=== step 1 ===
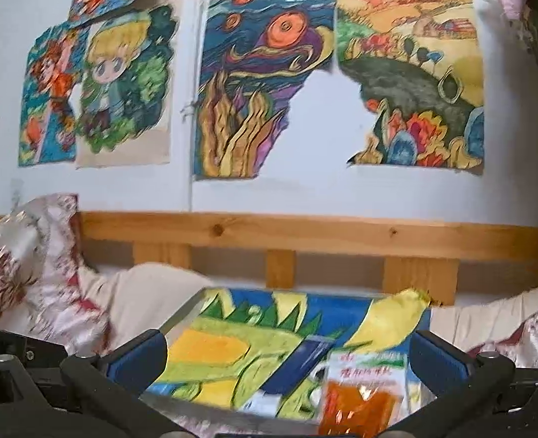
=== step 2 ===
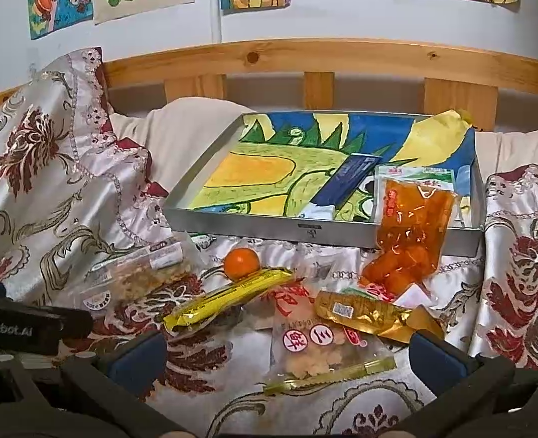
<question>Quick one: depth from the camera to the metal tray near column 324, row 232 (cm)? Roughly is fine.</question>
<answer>Maybe 36 centimeters.</answer>
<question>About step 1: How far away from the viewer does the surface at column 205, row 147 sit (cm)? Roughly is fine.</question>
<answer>It's about 69 centimeters away.</answer>
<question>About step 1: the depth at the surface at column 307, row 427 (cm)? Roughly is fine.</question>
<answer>It's roughly 31 centimeters from the lens.</answer>
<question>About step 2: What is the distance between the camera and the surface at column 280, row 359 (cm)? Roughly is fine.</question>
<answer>That's 22 centimeters.</answer>
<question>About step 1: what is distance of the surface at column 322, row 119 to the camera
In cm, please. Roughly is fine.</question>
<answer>63 centimeters from the camera.</answer>
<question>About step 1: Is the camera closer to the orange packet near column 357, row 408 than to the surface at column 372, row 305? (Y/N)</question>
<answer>Y.</answer>
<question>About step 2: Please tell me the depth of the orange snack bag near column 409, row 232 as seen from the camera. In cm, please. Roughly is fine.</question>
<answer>Estimated at 30 centimeters.</answer>
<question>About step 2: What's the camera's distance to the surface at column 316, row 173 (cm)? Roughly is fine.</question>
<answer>Close to 48 centimeters.</answer>
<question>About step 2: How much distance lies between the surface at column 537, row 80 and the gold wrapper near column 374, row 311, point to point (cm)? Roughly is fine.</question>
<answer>Just about 48 centimeters.</answer>
